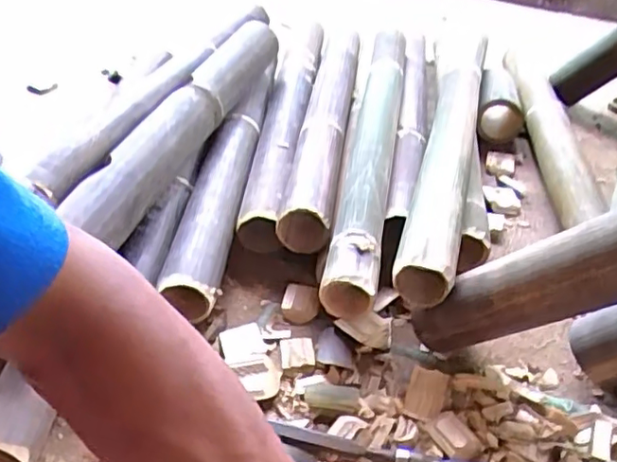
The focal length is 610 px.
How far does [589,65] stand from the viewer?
950mm

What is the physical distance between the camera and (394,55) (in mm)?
946

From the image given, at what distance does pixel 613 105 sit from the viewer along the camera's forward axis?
39.93 inches

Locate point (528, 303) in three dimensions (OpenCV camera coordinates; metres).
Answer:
(0.188, 0.062, 0.520)

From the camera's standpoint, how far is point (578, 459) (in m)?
0.54

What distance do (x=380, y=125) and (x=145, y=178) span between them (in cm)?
31.3

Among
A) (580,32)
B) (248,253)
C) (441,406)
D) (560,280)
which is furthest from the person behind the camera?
(580,32)

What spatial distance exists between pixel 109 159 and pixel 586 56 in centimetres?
73.4

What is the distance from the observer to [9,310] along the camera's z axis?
0.24 meters

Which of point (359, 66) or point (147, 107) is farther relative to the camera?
point (359, 66)

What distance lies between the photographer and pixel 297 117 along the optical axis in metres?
0.90

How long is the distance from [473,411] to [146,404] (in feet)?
1.28

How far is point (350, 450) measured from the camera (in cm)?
54.7

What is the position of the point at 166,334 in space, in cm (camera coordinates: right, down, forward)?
(-7.0, 5.1, 29.7)

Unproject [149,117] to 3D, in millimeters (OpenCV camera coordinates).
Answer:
(-199, -141, 759)

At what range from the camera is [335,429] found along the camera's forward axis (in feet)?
1.85

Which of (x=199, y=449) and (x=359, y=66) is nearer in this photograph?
(x=199, y=449)

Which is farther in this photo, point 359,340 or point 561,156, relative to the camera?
point 561,156

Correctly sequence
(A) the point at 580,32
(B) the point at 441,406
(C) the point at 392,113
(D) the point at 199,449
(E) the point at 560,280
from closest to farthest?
(D) the point at 199,449, (E) the point at 560,280, (B) the point at 441,406, (C) the point at 392,113, (A) the point at 580,32

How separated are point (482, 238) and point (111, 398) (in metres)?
0.50

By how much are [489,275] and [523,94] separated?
0.49 metres

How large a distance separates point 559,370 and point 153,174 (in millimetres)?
476

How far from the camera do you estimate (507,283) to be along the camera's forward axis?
538 mm
